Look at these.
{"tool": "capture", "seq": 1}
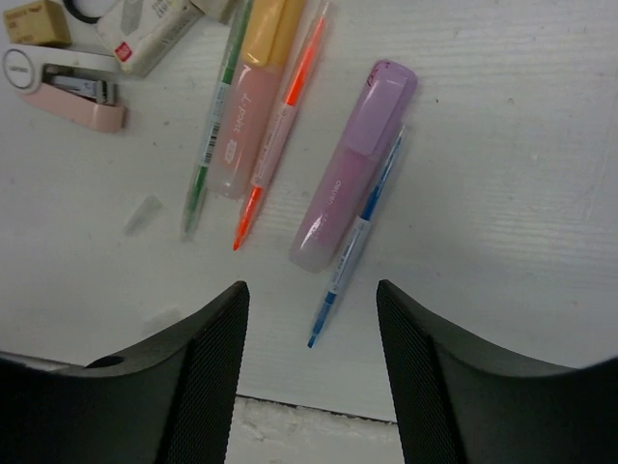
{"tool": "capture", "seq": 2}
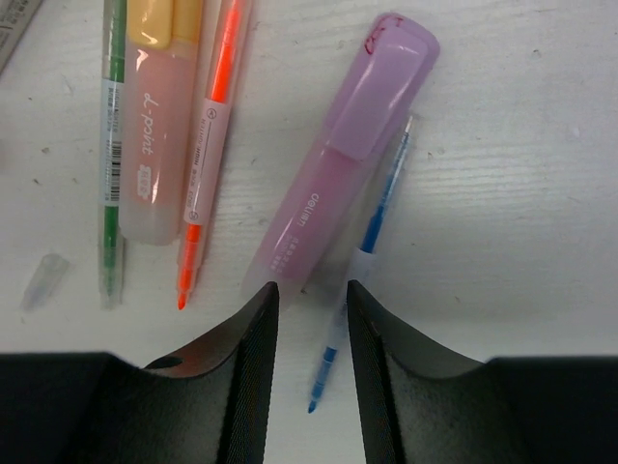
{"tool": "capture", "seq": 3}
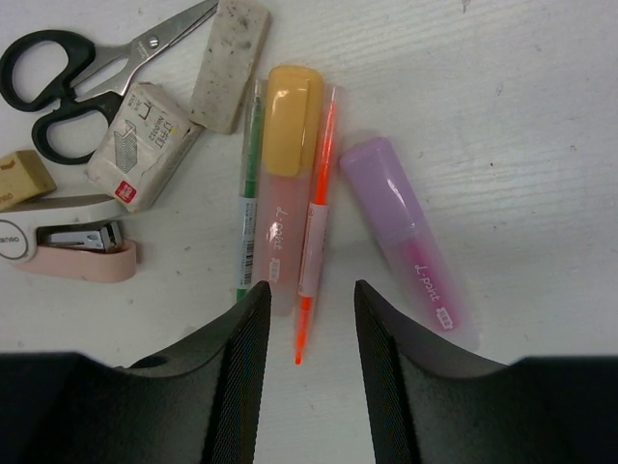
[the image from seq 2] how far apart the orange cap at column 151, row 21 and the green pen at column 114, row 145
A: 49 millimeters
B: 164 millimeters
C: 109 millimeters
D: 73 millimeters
A

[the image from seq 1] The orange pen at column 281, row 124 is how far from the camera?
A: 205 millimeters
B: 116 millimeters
A

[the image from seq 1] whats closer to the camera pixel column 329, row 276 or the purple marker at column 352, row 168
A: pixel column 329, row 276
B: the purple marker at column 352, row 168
B

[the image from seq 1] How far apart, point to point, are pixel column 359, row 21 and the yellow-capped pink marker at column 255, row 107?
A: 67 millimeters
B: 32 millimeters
A

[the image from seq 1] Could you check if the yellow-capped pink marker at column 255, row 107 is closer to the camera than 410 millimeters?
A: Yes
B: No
A

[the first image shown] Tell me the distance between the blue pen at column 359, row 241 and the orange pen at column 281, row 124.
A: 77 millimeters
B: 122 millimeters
A

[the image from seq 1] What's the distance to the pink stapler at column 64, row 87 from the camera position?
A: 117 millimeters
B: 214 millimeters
B

